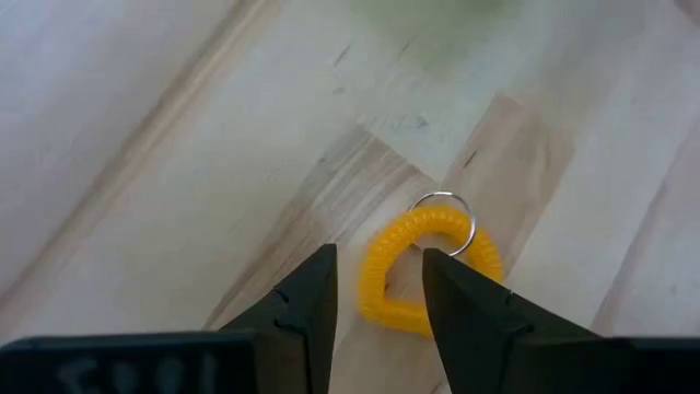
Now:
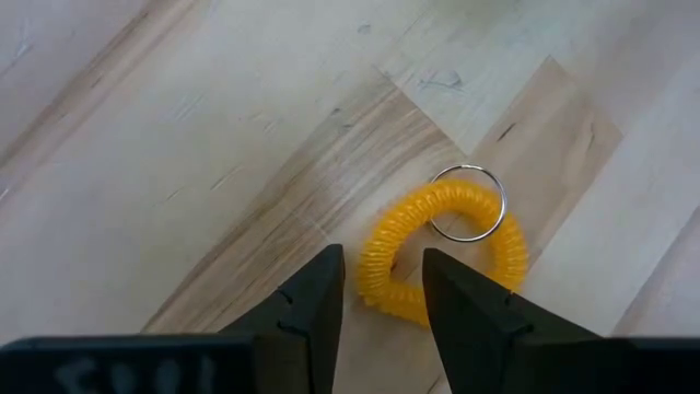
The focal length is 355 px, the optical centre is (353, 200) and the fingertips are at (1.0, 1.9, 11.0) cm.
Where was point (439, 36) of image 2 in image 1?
[402, 87]
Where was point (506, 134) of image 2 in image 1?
[471, 160]
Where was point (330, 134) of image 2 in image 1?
[319, 180]
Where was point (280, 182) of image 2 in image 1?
[283, 224]
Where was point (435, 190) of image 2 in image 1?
[414, 217]
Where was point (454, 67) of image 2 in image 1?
[418, 111]
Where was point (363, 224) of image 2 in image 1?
[356, 253]
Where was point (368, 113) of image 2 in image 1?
[349, 159]
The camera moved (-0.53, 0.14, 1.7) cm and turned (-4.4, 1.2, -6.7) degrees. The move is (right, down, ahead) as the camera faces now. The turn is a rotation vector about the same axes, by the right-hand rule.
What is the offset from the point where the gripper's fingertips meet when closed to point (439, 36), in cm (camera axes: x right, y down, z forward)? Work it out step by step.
In image 1: (402, 87)
Lens distortion: small
Without the rotation = (402, 87) rotated by (4.4, -1.2, 6.7) degrees = (410, 63)
Parallax in x = 410 - 439 = -29 px
Pixels from centre = 410 - 353 = 57 px
Depth = (focal length × move right - pixels from centre × move ahead) / parallax = (355 × (-0.53) - 57 × 1.7) / (-29) = (-188.15 - 96.9) / (-29) = -285.05 / (-29) = 9.8 cm
Right of the camera = (x - centre x) × depth / focal length = (439 - 353) × 9.8 / 355 = 2.4 cm
Down from the camera = (y - centre y) × depth / focal length = (36 - 200) × 9.8 / 355 = -4.5 cm
Offset = (right, down, depth) - fingertips = (2.4, -4.5, 9.8) - (1.0, 1.9, 11.0) = (1.4, -6.4, -1.2) cm
Between the fingers? no
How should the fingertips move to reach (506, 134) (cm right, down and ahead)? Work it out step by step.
In image 1: (471, 160)
Lens distortion: small
Without the rotation = (471, 160) rotated by (4.4, -1.2, 6.7) degrees = (469, 146)
Parallax in x = 469 - 506 = -37 px
Pixels from centre = 469 - 353 = 116 px
Depth = (focal length × move right - pixels from centre × move ahead) / parallax = (355 × (-0.53) - 116 × 1.7) / (-37) = (-188.15 - 197.2) / (-37) = -385.35 / (-37) = 10.4 cm
Right of the camera = (x - centre x) × depth / focal length = (506 - 353) × 10.4 / 355 = 4.5 cm
Down from the camera = (y - centre y) × depth / focal length = (134 - 200) × 10.4 / 355 = -1.9 cm
Offset = (right, down, depth) - fingertips = (4.5, -1.9, 10.4) - (1.0, 1.9, 11.0) = (3.5, -3.8, -0.6) cm
Between the fingers? no
